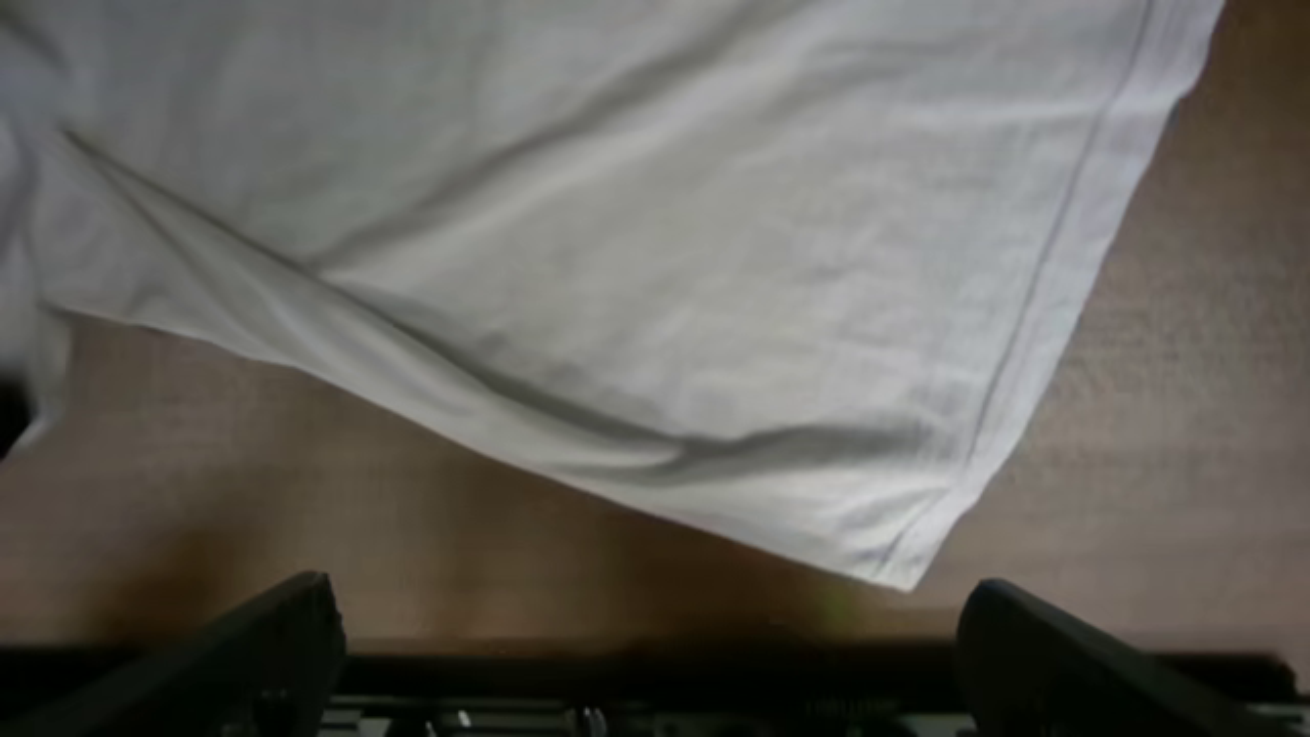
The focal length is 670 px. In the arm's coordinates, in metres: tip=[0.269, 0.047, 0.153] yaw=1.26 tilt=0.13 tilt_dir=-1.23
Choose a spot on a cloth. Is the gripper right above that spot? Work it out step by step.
Cloth: pixel (684, 242)
Where the gripper would land: (700, 241)
Offset right in the image ≈ -0.005 m
Offset up in the image ≈ 0.000 m
Image right, in the arm's axes = (cos(yaw), sin(yaw)) = (cos(1.26), sin(1.26)) = (0.306, 0.952)
Image up, in the arm's axes = (-sin(yaw), cos(yaw)) = (-0.952, 0.306)
Move = offset right × image right + offset up × image up = -0.005 × (0.306, 0.952) + 0.000 × (-0.952, 0.306) = (-0.002, -0.005) m
New position = tip + move = (0.269, 0.047) + (-0.002, -0.005) = (0.267, 0.042) m
Distance to move = √((-0.002)² + (-0.005)²) = 0.005 m
Lined up (within 0.02 m)? 0.005 < 0.02, so yes
